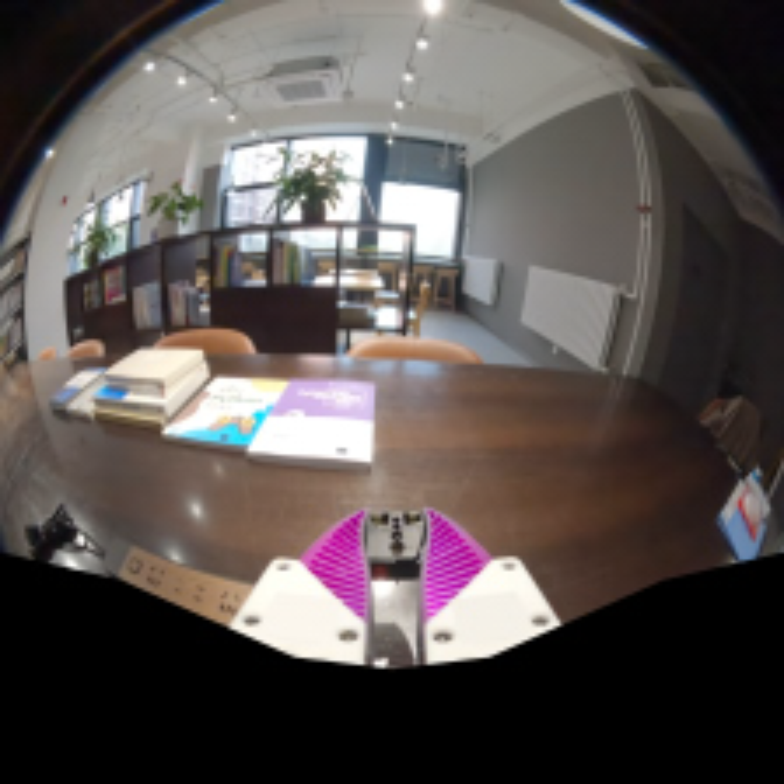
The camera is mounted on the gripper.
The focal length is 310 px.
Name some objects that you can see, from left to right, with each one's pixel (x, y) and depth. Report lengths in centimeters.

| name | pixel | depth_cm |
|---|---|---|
| thick beige book | [145, 372] | 47.6 |
| green potted plant | [176, 204] | 144.7 |
| brown chair | [211, 341] | 89.7 |
| brown cardboard piece | [215, 596] | 19.9 |
| blue and yellow book | [229, 411] | 53.0 |
| dark wooden bookshelf | [299, 316] | 160.9 |
| green potted plant | [306, 183] | 138.5 |
| purple and white book | [320, 425] | 51.2 |
| brown chair | [390, 348] | 92.2 |
| brown chair | [446, 288] | 613.0 |
| white radiator | [481, 281] | 485.9 |
| white radiator | [579, 316] | 237.5 |

